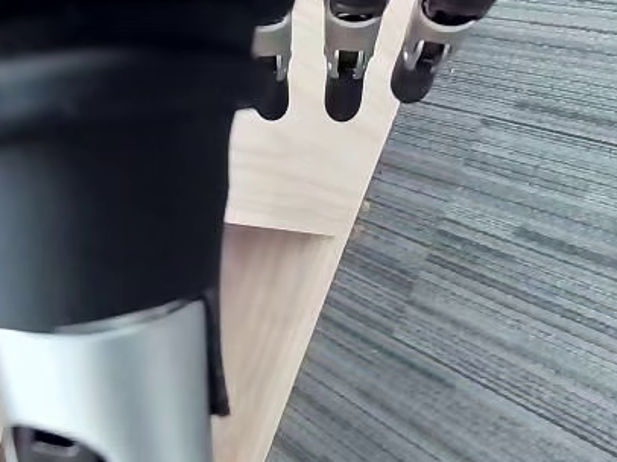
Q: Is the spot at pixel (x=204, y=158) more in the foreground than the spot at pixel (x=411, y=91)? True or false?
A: True
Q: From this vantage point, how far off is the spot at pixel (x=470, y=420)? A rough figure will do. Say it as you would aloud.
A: Fifty-nine centimetres
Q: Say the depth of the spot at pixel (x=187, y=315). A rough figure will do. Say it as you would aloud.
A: Six centimetres
